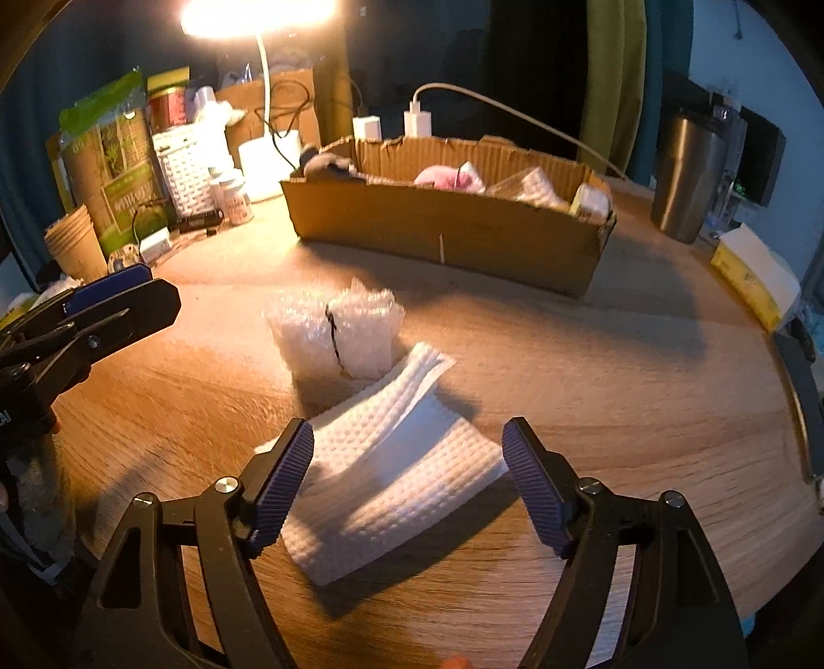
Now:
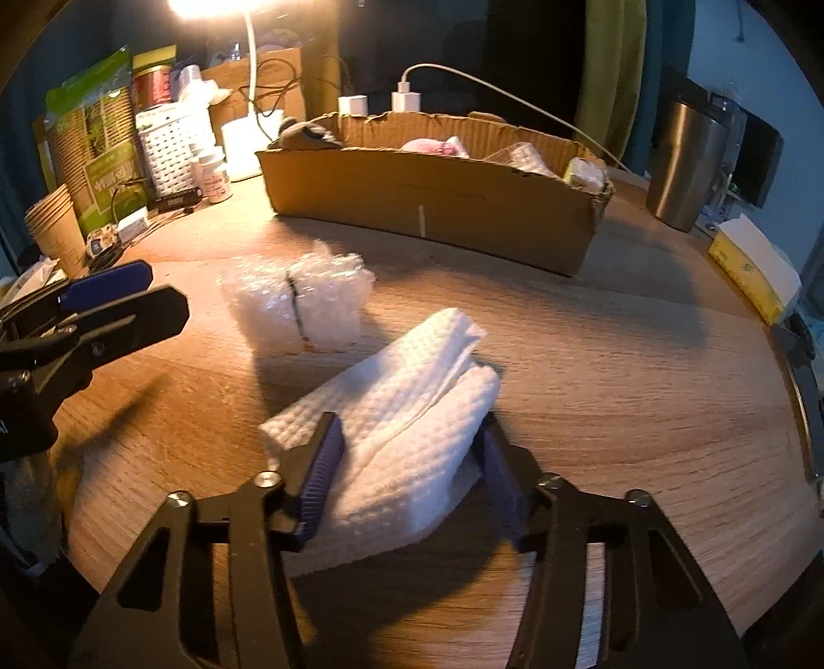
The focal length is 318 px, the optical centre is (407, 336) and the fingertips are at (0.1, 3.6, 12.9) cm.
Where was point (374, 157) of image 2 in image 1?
[396, 191]
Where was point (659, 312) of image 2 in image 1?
[661, 327]
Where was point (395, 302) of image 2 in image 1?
[421, 327]
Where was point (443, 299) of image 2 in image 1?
[463, 323]
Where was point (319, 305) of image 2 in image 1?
[355, 339]
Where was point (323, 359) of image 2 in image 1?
[356, 384]
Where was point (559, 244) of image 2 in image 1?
[567, 269]
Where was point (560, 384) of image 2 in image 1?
[568, 399]
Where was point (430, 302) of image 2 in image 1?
[451, 327]
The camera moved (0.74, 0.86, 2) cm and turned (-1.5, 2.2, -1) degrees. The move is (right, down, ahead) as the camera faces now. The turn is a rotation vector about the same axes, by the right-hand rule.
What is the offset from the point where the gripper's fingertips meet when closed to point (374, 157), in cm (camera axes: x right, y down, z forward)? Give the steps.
Match in image 1: (396, 191)
Lens distortion: too large to triangulate
Estimated depth ~ 17.4 cm
Right of the camera ~ -2.1 cm
Down from the camera ~ -11.2 cm
Offset = (right, down, depth) - fingertips = (-2.1, -11.2, 17.4) - (0.1, 3.6, 12.9) = (-2.2, -14.8, 4.5) cm
Between the fingers? no
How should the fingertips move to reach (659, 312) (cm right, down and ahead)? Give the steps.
Match in image 1: (661, 327)
Lens distortion: too large to triangulate
Estimated depth ~ 17.2 cm
Right of the camera ~ 17.9 cm
Down from the camera ~ -1.7 cm
Offset = (right, down, depth) - fingertips = (17.9, -1.7, 17.2) - (0.1, 3.6, 12.9) = (17.8, -5.3, 4.3) cm
Between the fingers? no
